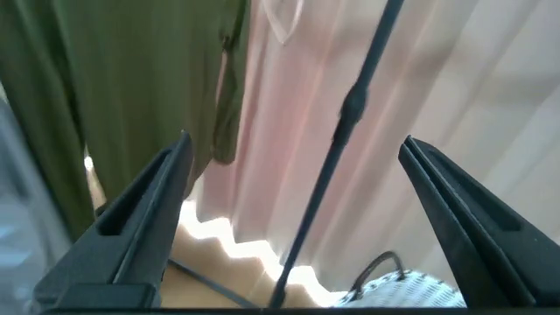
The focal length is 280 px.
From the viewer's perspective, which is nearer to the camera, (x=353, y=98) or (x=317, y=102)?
(x=353, y=98)

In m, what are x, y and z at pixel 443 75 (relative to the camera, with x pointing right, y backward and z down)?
(0.324, -0.551, -0.157)

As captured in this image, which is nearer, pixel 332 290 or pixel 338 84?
pixel 338 84

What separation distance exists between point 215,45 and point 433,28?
18.07 inches

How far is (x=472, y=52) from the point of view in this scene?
0.52m

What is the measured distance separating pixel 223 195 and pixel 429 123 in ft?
2.14

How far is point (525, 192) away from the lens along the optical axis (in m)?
0.61

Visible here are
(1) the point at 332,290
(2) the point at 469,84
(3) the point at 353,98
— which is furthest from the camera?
(1) the point at 332,290

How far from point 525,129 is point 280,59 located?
517 millimetres

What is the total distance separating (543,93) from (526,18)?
0.14 metres

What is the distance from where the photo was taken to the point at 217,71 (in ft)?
2.35

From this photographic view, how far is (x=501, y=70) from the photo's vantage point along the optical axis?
0.51 m

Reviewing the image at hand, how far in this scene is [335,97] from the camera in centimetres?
65.8

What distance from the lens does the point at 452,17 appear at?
0.50 m

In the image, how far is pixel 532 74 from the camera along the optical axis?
50.2 centimetres

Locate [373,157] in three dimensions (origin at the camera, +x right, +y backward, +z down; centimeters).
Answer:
(23.6, -69.9, 0.2)

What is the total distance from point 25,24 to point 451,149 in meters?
0.80

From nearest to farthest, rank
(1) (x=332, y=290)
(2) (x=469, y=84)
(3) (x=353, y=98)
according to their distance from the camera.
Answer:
(3) (x=353, y=98) → (2) (x=469, y=84) → (1) (x=332, y=290)

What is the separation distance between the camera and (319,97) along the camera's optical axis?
66.9 cm

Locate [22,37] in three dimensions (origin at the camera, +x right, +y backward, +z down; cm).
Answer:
(-37.7, -41.9, -17.6)

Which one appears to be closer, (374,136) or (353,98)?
(353,98)

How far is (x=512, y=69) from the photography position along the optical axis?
508mm

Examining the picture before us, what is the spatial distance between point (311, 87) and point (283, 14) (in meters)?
0.17
